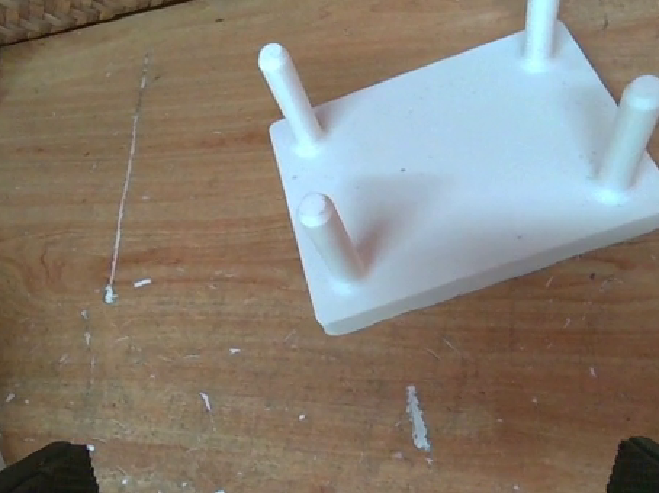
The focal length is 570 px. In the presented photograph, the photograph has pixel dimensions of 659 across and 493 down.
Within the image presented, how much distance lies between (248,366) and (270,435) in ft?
0.112

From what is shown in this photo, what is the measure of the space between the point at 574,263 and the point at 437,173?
0.073m

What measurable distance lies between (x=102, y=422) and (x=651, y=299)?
25.2 cm

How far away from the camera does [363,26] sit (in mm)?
339

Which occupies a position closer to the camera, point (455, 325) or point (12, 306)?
point (455, 325)

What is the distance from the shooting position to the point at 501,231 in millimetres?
242

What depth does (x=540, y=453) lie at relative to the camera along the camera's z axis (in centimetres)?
21.2

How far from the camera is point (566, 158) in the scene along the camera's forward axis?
25.0cm

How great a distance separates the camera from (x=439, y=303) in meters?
0.250

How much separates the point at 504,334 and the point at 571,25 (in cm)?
17.8

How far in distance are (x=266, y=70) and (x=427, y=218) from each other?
95 mm

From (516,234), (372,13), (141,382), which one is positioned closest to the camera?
(516,234)

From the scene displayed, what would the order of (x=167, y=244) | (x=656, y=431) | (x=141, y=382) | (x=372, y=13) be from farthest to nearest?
(x=372, y=13), (x=167, y=244), (x=141, y=382), (x=656, y=431)

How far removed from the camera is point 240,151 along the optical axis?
0.320 metres

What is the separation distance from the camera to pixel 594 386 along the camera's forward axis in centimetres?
21.8

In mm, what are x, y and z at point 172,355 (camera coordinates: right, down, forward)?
(-76, 53, 272)

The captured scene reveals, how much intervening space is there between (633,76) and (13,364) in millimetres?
348

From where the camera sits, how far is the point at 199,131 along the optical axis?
335 mm

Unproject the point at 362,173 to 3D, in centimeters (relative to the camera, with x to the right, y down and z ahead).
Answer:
(1.6, -3.5, 27.4)

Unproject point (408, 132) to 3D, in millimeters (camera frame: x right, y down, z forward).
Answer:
(39, -56, 278)

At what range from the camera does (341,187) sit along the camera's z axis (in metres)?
0.273

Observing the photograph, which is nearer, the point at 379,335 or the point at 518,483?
the point at 518,483

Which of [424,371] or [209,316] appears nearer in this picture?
[424,371]
